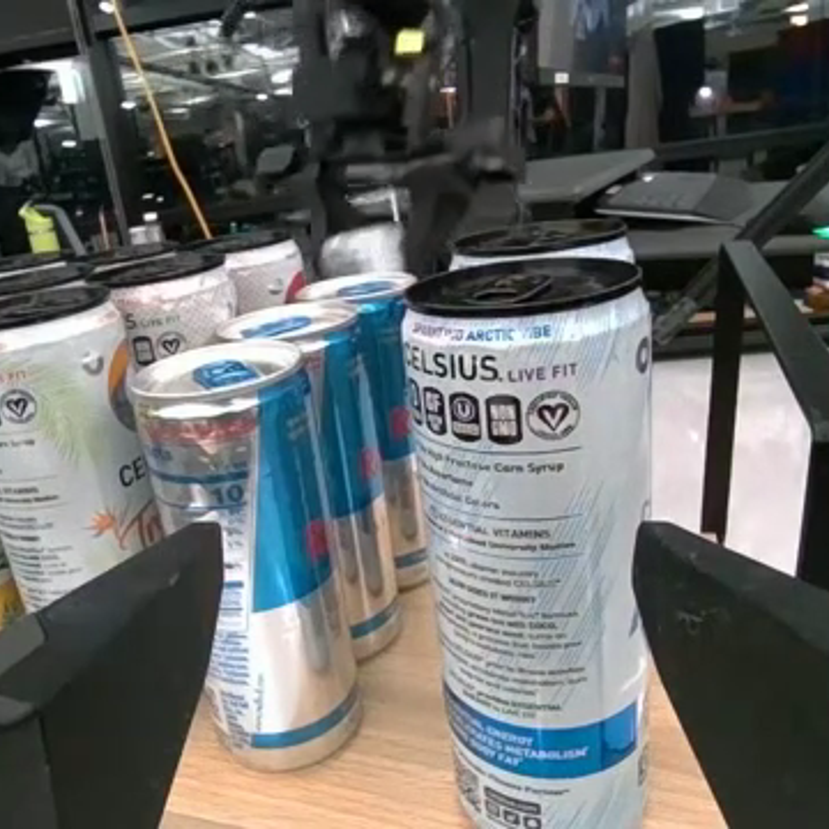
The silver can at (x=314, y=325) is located 0.158 m from the end effector's fingertips.
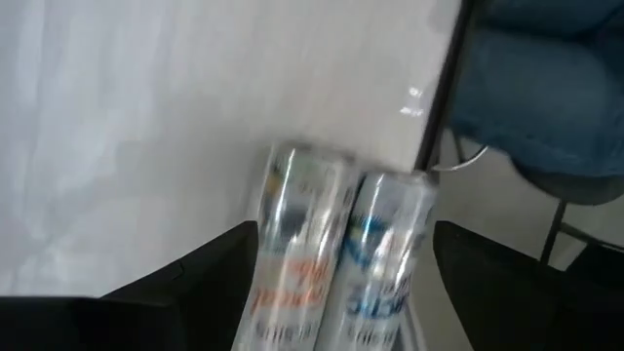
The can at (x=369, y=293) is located 0.098 m from the end effector's fingertips.
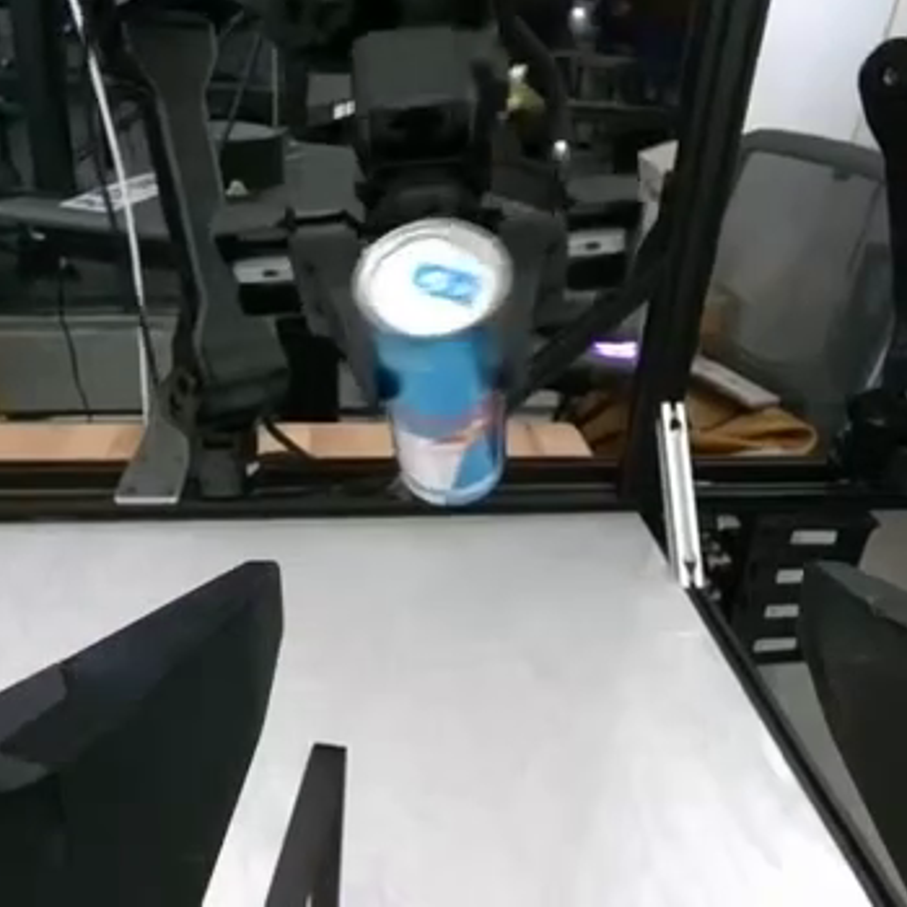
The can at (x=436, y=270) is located 0.216 m from the end effector's fingertips.
